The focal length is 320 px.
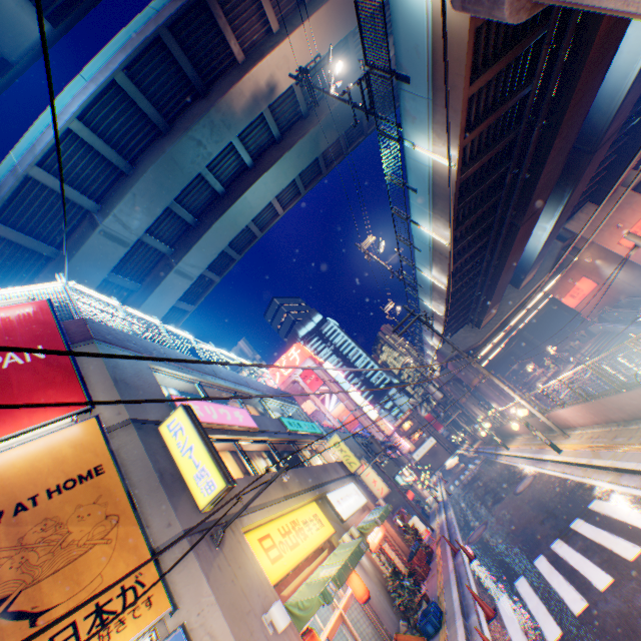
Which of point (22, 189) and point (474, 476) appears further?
point (474, 476)

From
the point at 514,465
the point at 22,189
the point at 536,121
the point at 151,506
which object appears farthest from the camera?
the point at 514,465

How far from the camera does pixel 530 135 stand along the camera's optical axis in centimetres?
1234

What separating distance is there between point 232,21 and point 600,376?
2361cm

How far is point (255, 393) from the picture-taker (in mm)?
17375

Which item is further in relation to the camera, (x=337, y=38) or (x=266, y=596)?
(x=337, y=38)

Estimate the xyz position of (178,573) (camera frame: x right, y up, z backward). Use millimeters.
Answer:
(-2667, -4759, -6031)

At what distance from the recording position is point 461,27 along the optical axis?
7.75 m

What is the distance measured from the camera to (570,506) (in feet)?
32.6

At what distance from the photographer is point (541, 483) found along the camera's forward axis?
13453mm

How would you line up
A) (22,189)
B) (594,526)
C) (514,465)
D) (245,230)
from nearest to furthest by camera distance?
(594,526) → (22,189) → (514,465) → (245,230)

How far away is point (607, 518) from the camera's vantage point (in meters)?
7.97

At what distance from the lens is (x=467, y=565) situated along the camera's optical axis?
1284 cm

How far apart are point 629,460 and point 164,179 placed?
23.4 meters

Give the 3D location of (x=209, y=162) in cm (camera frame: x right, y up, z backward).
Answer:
(-678, 966, -1962)

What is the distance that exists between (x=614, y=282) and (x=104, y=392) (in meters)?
42.3

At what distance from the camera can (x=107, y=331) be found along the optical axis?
10.2m

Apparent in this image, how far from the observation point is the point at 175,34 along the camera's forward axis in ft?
53.4

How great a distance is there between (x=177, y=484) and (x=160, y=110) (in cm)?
1940

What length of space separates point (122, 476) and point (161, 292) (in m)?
18.9

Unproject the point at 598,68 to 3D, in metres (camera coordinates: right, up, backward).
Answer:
(8.91, 8.07, -10.27)

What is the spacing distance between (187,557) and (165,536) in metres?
0.61

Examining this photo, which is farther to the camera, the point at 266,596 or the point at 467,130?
the point at 467,130
